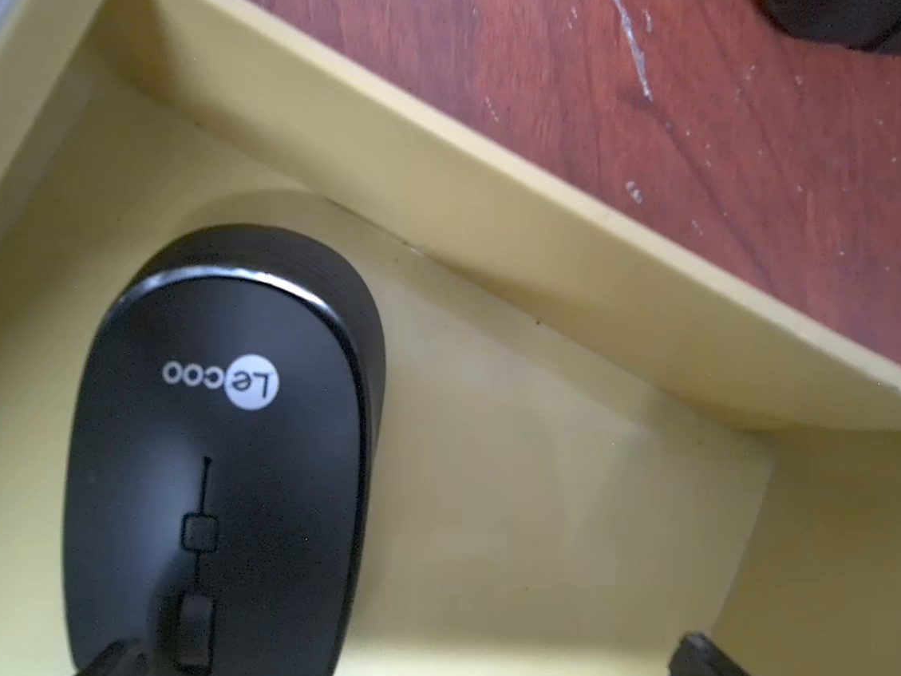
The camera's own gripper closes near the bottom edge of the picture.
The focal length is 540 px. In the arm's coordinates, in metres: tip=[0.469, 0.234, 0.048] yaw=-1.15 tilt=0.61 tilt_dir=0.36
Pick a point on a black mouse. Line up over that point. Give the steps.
Black mouse: pixel (226, 476)
Spot straight below the gripper: (410, 615)
Offset right in the image ≈ -0.033 m
Offset up in the image ≈ 0.031 m
Image right, in the arm's axes = (cos(yaw), sin(yaw)) = (cos(-1.15), sin(-1.15)) = (0.408, -0.913)
Image up, in the arm's axes = (-sin(yaw), cos(yaw)) = (0.913, 0.408)
Move = offset right × image right + offset up × image up = -0.033 × (0.408, -0.913) + 0.031 × (0.913, 0.408) = (0.015, 0.043) m
New position = tip + move = (0.469, 0.234) + (0.015, 0.043) = (0.484, 0.277) m
Length of the move = √(0.015² + 0.043²) = 0.046 m
Already lined up (within 0.02 m)? 0.046 ≥ 0.02, so no
